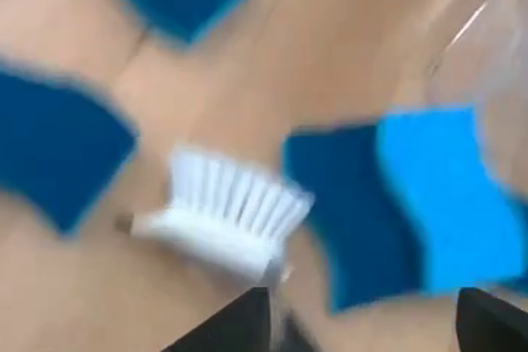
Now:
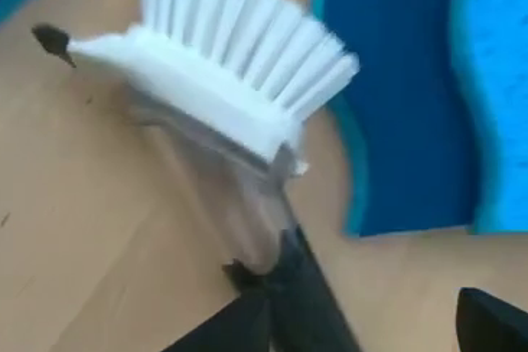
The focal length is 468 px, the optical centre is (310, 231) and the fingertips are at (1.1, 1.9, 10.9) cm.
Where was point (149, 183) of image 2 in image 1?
[191, 302]
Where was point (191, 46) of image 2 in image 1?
[203, 212]
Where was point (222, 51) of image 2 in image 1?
[223, 211]
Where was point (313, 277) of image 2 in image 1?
[310, 346]
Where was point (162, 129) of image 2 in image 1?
[195, 266]
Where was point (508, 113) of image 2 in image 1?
[427, 207]
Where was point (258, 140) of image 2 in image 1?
[253, 265]
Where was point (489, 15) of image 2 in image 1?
[399, 147]
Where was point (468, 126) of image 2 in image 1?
[403, 220]
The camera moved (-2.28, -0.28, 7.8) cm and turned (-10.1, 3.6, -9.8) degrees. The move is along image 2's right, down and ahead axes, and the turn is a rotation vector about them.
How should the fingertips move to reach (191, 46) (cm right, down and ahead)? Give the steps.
In image 1: (203, 212)
Lens distortion: small
Corrected for the turn = (203, 212) rotated by (10.1, -3.6, 9.8) degrees = (181, 106)
Disparity in y = 106 - 46 = 60 px
Pixels from centre = 106 - 231 = -125 px
Depth = (focal length * move down - pixels from centre * move ahead) / disparity = (468 * (-0.28) - (-125) * 7.8) / 60 = (-131.04 - (-975)) / 60 = 843.96 / 60 = 14.1 cm
Right of the camera = (x - centre x) * depth / focal length = (191 - 310) * 14.1 / 468 = -3.6 cm
Down from the camera = (y - centre y) * depth / focal length = (46 - 231) * 14.1 / 468 = -5.6 cm
From the fingertips = (right, down, depth) - fingertips = (-3.6, -5.6, 14.1) - (1.1, 1.9, 10.9) = (-4.7, -7.5, 3.2) cm
Would closing now pinch that exact spot? no
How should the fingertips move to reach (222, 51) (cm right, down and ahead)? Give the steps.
In image 1: (223, 211)
Lens distortion: small
Corrected for the turn = (223, 211) rotated by (10.1, -3.6, 9.8) degrees = (202, 108)
Disparity in y = 108 - 51 = 57 px
Pixels from centre = 108 - 231 = -123 px
Depth = (focal length * move down - pixels from centre * move ahead) / disparity = (468 * (-0.28) - (-123) * 7.8) / 57 = (-131.04 - (-959.4)) / 57 = 828.36 / 57 = 14.5 cm
Right of the camera = (x - centre x) * depth / focal length = (222 - 310) * 14.5 / 468 = -2.7 cm
Down from the camera = (y - centre y) * depth / focal length = (51 - 231) * 14.5 / 468 = -5.6 cm
From the fingertips = (right, down, depth) - fingertips = (-2.7, -5.6, 14.5) - (1.1, 1.9, 10.9) = (-3.8, -7.5, 3.6) cm
Would closing now pinch that exact spot? no
